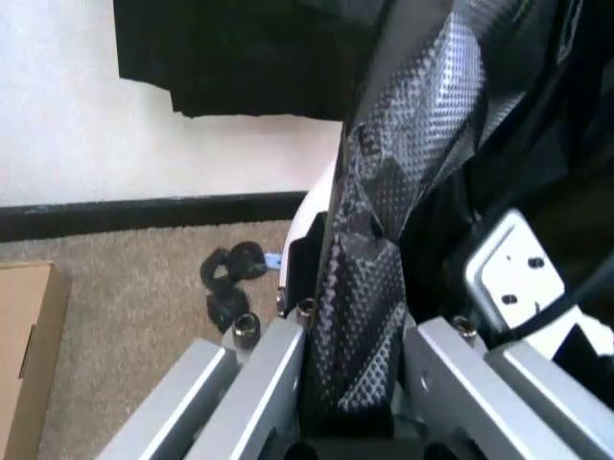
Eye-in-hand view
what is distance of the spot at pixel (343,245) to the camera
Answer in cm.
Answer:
roughly 7.6cm
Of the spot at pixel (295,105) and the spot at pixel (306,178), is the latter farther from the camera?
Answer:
yes
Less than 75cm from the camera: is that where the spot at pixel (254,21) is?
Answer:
yes
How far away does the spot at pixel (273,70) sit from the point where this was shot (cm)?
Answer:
roughly 35.5cm
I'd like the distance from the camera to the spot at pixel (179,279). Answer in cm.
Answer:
roughly 50.8cm
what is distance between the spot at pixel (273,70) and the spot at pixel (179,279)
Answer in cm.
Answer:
roughly 30.1cm
